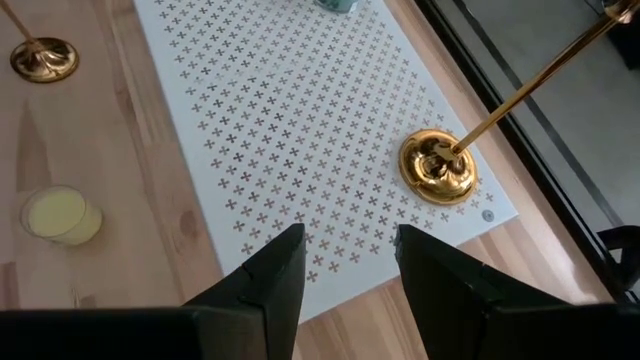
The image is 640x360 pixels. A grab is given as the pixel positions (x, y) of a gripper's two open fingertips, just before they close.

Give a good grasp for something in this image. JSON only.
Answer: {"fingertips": [[20, 254], [99, 181]]}

